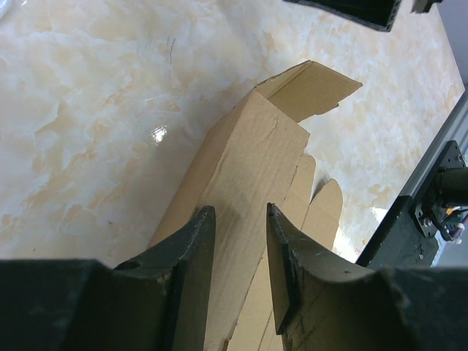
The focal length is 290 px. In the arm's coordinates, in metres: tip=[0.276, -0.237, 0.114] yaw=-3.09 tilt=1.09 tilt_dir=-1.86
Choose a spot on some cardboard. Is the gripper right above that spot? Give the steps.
Cardboard: at (243, 170)
Going straight down, the gripper lands at: (230, 212)
Gap right in the image ≈ 0.007 m
Gap up in the image ≈ 0.025 m
Image right, in the arm's axes = (cos(yaw), sin(yaw)) = (cos(-3.09), sin(-3.09)) = (-0.999, -0.052)
Image up, in the arm's axes = (-sin(yaw), cos(yaw)) = (0.052, -0.999)
Move = gap right × image right + gap up × image up = 0.007 × (-0.999, -0.052) + 0.025 × (0.052, -0.999) = (-0.006, -0.025) m
Goal = tip + move = (0.276, -0.237) + (-0.006, -0.025) = (0.270, -0.262) m
Length of the move = √((-0.006)² + (-0.025)²) = 0.026 m
Lined up (within 0.02 m)? 0.026 ≥ 0.02, so no
